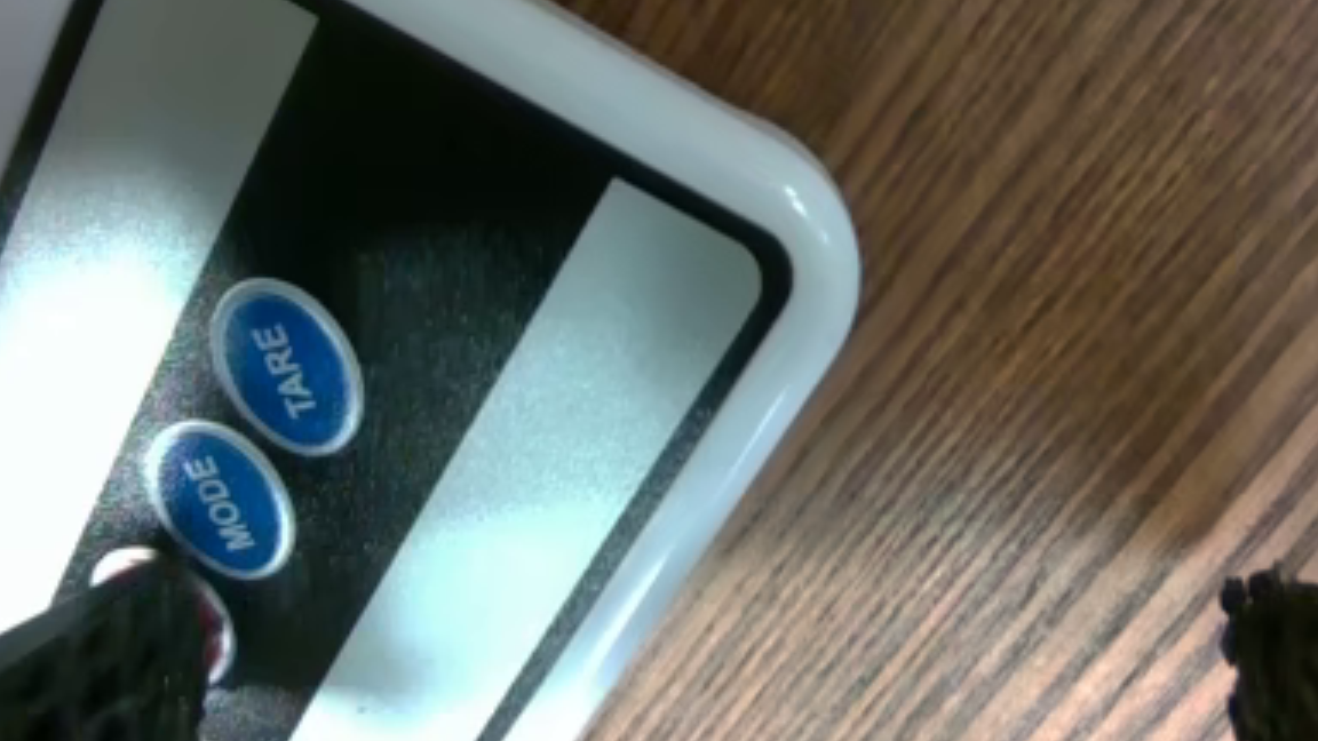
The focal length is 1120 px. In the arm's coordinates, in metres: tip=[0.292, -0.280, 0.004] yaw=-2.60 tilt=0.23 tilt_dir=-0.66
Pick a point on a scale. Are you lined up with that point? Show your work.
Scale: at (204, 248)
Spot straight below the gripper: (749, 539)
Error right in the image ≈ -0.040 m
Error up in the image ≈ 0.035 m
Image right, in the arm's axes = (cos(yaw), sin(yaw)) = (cos(-2.60), sin(-2.60)) = (-0.857, -0.516)
Image up, in the arm's axes = (-sin(yaw), cos(yaw)) = (0.516, -0.857)
Move = error right * image right + error up * image up = -0.040 * (-0.857, -0.516) + 0.035 * (0.516, -0.857) = (0.052, -0.009) m
Target = tip + move = (0.292, -0.280) + (0.052, -0.009) = (0.344, -0.289) m
Length of the move = sqrt(0.052^2 + (-0.009)^2) = 0.053 m
Lined up (within 0.02 m)? 0.053 >= 0.02, so no
